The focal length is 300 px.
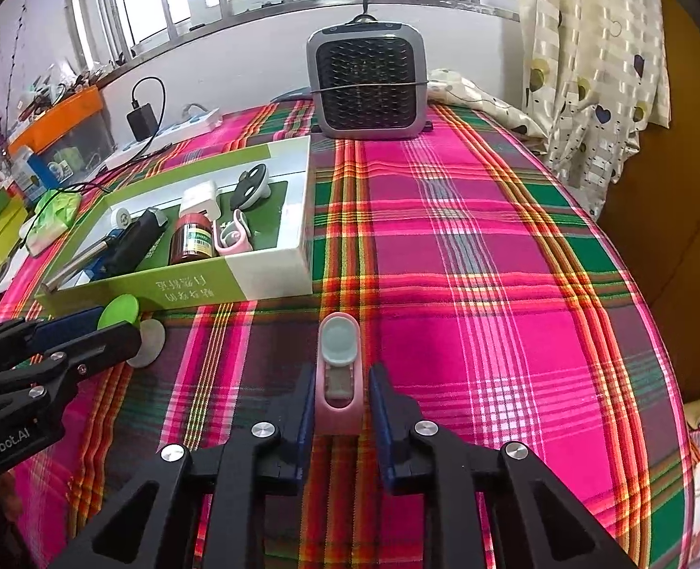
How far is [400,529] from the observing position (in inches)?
3.24

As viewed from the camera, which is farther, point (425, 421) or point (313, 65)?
point (313, 65)

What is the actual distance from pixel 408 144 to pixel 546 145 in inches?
15.99

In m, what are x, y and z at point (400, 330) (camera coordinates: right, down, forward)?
(0.024, 0.022, 0.141)

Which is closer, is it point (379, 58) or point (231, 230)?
point (231, 230)

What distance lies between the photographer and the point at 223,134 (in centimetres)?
38.8

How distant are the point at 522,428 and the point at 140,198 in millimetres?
359

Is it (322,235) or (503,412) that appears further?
(322,235)

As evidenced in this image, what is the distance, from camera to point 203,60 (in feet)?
1.551

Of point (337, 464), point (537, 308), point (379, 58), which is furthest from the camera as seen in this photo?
point (379, 58)

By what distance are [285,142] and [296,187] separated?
42mm

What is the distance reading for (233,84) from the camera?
0.530 meters

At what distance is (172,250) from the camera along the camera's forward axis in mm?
152

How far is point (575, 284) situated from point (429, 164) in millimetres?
163

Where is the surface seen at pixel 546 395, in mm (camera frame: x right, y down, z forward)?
(91, 50, 109)

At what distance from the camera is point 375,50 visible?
214mm

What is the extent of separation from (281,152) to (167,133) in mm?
338

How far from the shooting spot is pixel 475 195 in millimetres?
212

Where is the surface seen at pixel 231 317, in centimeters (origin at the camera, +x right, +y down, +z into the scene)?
(-6.5, 1.8, 15.5)

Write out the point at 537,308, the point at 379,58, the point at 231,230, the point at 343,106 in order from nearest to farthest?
the point at 537,308
the point at 231,230
the point at 379,58
the point at 343,106

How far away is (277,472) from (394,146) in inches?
11.57

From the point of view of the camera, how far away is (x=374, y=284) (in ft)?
0.528

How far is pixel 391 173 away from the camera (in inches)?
9.33
